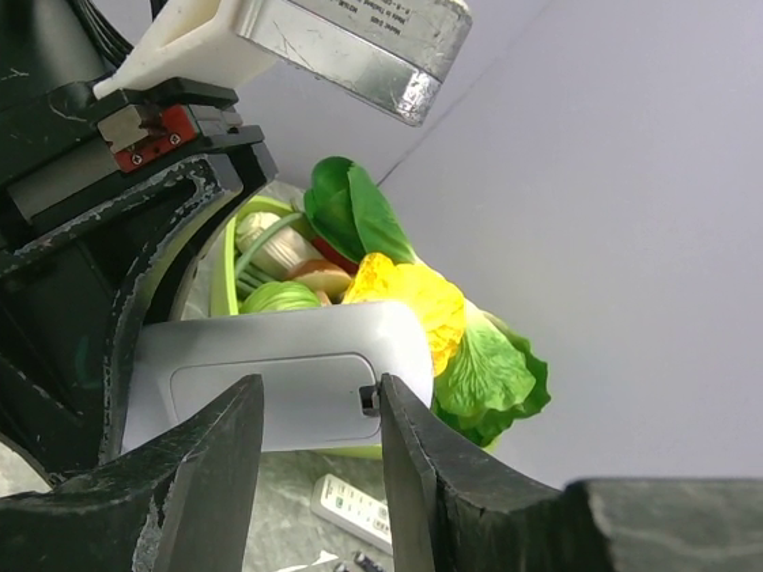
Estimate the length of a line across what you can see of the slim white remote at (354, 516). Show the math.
True span ≈ 3.8 cm
Edges: (347, 530), (367, 494)
Apparent span = √((367 − 347)² + (530 − 494)²) = 41 px
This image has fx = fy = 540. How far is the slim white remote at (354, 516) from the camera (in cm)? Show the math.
Distance = focal length × true span / apparent span = 540 × 3.8 / 41 = 50.0 cm
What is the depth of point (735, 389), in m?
0.531
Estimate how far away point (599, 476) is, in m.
0.622
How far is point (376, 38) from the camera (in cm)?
9.9
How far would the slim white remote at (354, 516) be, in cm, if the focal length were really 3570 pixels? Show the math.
Distance = focal length × true span / apparent span = 3570 × 3.8 / 41 = 330.9 cm
